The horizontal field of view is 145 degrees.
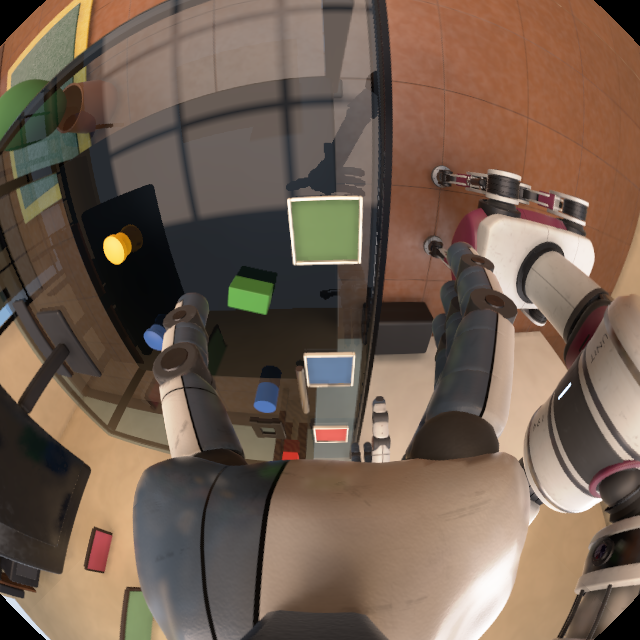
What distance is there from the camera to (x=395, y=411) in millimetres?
1023

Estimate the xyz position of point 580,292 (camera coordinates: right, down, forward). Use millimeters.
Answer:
(553, -58, 332)

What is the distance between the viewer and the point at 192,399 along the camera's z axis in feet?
0.24

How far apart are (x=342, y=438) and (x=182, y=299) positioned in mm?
688

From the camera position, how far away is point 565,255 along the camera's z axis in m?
0.46

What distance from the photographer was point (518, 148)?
704mm

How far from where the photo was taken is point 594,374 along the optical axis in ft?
0.57

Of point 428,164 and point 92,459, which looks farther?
point 92,459

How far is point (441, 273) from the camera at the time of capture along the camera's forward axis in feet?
3.74

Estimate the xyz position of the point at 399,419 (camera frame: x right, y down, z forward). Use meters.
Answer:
(0.339, 0.424, 0.990)

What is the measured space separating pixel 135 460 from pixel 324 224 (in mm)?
2389

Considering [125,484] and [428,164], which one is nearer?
[428,164]

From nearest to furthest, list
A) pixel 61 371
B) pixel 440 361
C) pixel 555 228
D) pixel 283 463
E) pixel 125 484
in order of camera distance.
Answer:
pixel 283 463 < pixel 440 361 < pixel 555 228 < pixel 61 371 < pixel 125 484

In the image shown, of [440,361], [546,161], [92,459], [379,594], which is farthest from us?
[92,459]

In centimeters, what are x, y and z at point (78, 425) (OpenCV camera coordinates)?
(-260.5, 113.8, 167.4)

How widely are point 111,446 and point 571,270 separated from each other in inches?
121.12

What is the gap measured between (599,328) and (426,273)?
3.265 feet

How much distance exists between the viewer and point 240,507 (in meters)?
0.03

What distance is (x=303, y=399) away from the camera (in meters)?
0.55

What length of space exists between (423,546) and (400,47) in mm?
1209

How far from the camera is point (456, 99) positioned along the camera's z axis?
633 millimetres

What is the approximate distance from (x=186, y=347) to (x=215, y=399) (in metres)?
0.03

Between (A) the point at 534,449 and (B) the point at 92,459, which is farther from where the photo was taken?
(B) the point at 92,459
